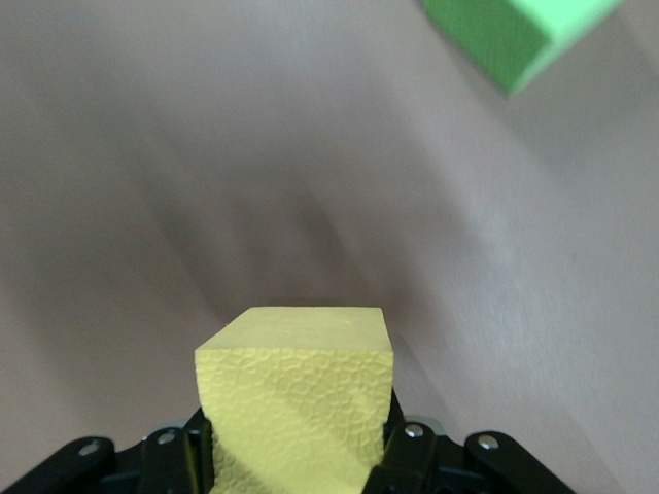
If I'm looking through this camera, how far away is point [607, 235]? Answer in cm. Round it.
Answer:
Maybe 18 centimetres.
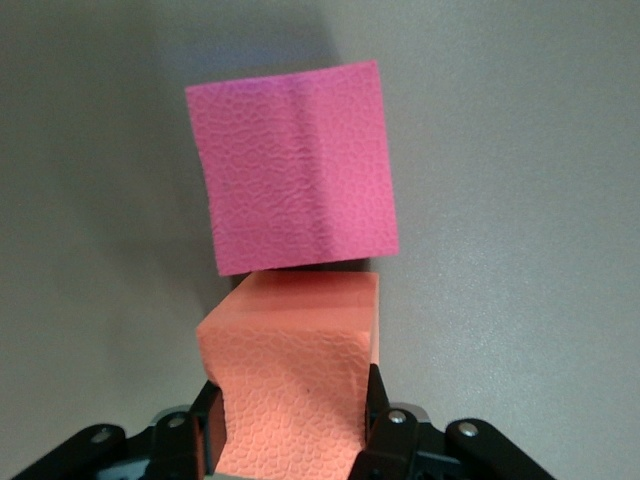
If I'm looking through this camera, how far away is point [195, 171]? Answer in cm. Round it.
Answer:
Maybe 19 centimetres.
